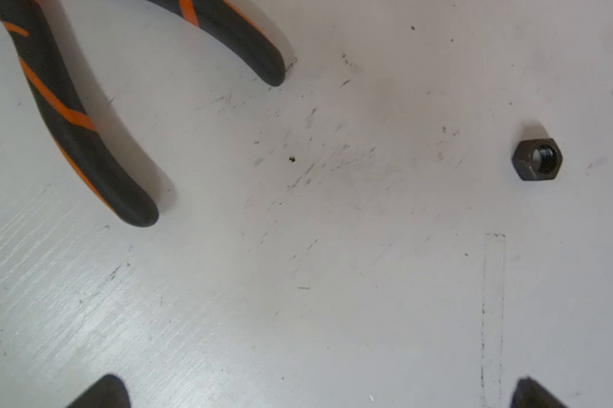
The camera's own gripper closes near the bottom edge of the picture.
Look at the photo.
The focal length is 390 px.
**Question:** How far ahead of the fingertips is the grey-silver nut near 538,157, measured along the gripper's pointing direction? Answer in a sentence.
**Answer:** Moving straight along its axis, the tool tip reaches the level of the grey-silver nut near 538,157 after 12.4 cm.

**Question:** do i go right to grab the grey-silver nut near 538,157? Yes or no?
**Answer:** Yes.

